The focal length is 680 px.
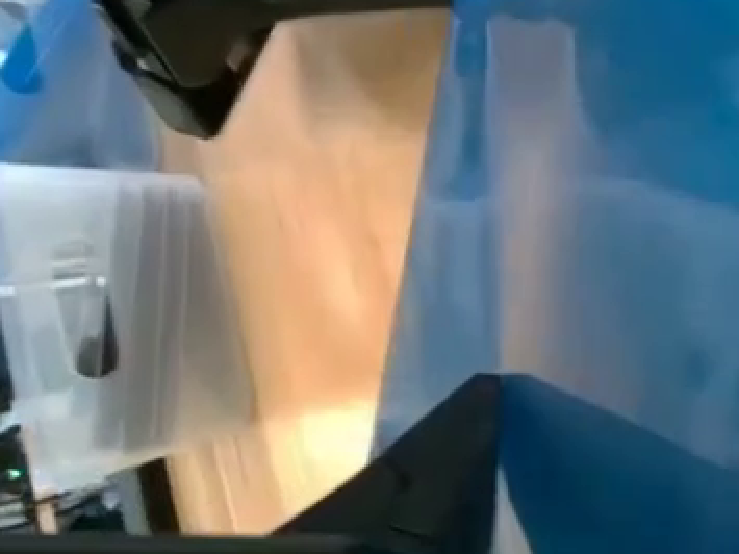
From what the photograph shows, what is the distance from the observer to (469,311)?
15.5cm

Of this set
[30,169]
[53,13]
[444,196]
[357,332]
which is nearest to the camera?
[444,196]

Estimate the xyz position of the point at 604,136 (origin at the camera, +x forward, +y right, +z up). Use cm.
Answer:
(12.1, 4.4, 2.6)

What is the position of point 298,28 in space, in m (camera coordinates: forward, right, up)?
(0.215, -0.021, 0.077)

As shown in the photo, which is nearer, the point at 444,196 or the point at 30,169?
the point at 444,196

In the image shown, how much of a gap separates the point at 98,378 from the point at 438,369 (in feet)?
0.603

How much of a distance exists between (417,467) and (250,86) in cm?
20.6

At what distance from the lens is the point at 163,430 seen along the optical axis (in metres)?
0.314

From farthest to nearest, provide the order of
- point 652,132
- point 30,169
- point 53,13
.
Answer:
point 53,13 > point 30,169 > point 652,132

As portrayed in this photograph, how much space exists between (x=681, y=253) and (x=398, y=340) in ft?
0.297

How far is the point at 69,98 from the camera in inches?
15.63

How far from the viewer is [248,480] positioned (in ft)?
1.034

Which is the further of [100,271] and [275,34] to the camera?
[100,271]

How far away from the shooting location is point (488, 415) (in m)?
0.087

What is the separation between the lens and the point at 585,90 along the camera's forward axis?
4.86 inches

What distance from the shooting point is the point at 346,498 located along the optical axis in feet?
0.220

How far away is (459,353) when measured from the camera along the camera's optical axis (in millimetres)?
159

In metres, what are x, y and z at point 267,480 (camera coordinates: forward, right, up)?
(0.295, -0.042, -0.086)

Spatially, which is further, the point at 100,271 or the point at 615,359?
the point at 100,271

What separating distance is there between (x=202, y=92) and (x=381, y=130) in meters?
0.053

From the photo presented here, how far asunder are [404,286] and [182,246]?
18.2 cm

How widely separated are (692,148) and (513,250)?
0.147ft

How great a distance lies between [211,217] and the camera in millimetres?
304
